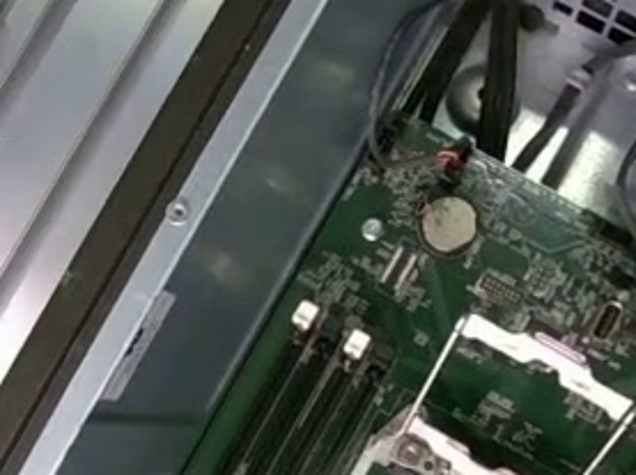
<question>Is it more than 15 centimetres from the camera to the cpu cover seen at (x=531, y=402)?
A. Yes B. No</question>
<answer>A.</answer>
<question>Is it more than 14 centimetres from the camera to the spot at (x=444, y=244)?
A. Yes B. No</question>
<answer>A.</answer>
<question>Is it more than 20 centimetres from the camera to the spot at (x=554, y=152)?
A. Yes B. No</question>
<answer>A.</answer>
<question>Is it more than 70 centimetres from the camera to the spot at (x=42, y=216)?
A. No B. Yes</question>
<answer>A.</answer>
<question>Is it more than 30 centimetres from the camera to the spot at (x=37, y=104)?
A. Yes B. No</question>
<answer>A.</answer>
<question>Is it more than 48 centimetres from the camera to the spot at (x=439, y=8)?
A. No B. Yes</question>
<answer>A.</answer>
